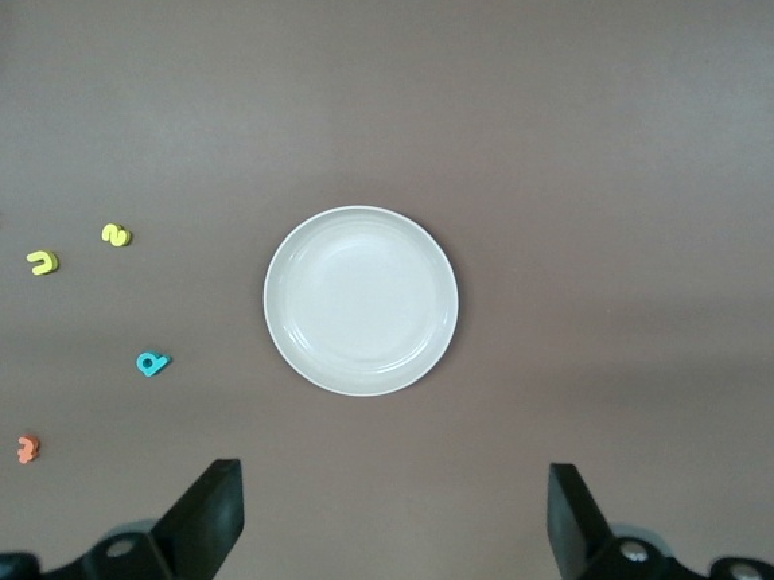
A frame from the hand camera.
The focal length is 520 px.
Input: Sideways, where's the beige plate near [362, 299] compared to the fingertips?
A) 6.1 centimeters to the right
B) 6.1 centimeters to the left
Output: B) 6.1 centimeters to the left
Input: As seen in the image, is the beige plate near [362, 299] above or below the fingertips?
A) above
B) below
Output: A) above
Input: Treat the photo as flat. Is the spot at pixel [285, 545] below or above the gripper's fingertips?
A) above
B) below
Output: B) below
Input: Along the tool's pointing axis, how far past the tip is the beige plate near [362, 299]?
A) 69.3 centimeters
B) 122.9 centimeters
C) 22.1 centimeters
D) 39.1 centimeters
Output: D) 39.1 centimeters
